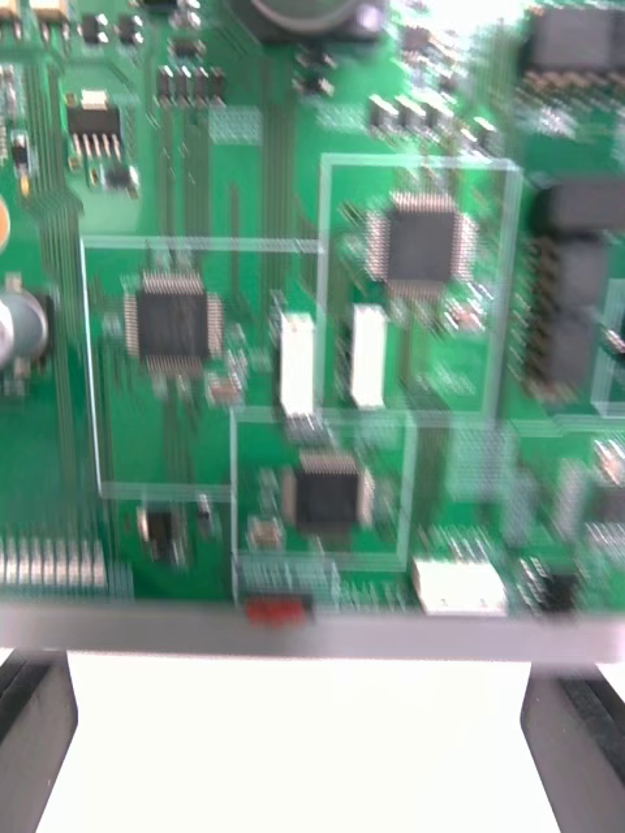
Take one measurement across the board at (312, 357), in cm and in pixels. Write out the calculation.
Actual size ≈ 8.1 cm
Edge pixels: (312, 35), (312, 609)
Apparent size = 609 − 35 = 574 px
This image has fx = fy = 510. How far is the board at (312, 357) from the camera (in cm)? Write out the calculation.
Depth = focal length × actual size ÷ apparent size = 510 × 8.1 ÷ 574 = 7.2 cm
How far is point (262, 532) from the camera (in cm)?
8.0
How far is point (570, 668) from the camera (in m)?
0.085
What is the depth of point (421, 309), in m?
0.072
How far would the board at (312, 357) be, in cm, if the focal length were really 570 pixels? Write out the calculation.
Depth = focal length × actual size ÷ apparent size = 570 × 8.1 ÷ 574 = 8.0 cm
